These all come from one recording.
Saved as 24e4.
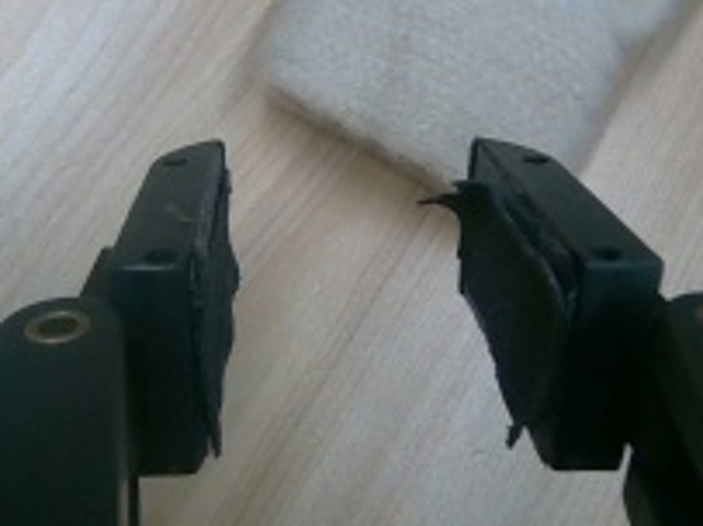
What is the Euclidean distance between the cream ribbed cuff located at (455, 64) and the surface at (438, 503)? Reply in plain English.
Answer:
I get 9.3 centimeters.
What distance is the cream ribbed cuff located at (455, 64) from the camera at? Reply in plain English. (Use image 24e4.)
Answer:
15.9 centimeters.
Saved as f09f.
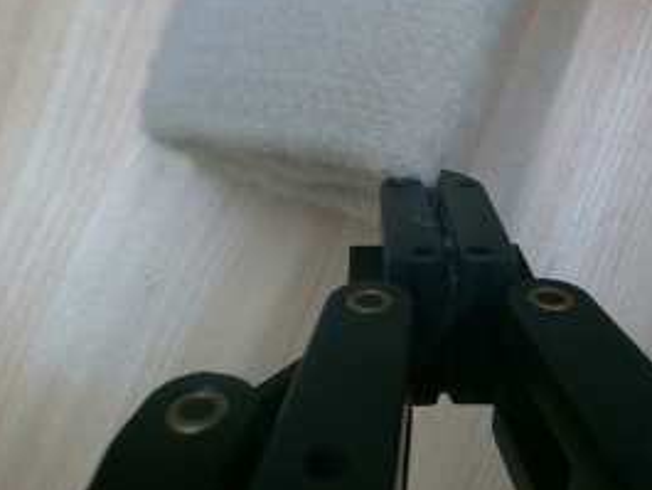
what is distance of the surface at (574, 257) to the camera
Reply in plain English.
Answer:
It's 13.9 centimeters away.
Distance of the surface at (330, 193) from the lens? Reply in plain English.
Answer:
That's 13.8 centimeters.
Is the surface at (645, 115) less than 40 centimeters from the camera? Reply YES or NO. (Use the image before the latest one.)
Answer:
YES
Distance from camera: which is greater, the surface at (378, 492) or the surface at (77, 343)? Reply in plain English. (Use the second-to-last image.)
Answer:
The surface at (378, 492) is deeper.
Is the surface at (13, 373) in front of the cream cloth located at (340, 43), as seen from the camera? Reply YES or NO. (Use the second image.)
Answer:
NO
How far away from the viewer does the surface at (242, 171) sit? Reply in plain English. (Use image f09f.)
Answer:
The camera is 15.1 centimeters from the surface at (242, 171).
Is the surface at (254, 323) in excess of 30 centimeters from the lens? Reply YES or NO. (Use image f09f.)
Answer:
NO
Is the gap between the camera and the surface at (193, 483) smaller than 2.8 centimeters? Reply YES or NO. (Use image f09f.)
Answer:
NO
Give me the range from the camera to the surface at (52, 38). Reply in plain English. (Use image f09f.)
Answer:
Depth: 16.1 centimeters.
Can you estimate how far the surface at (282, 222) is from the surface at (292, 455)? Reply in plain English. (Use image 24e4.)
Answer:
They're about 5.0 centimeters apart.
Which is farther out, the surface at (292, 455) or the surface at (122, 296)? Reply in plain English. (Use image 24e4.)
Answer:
My answer is the surface at (292, 455).
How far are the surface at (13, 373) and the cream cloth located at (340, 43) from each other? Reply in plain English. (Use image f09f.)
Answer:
Roughly 12.2 centimeters in a straight line.
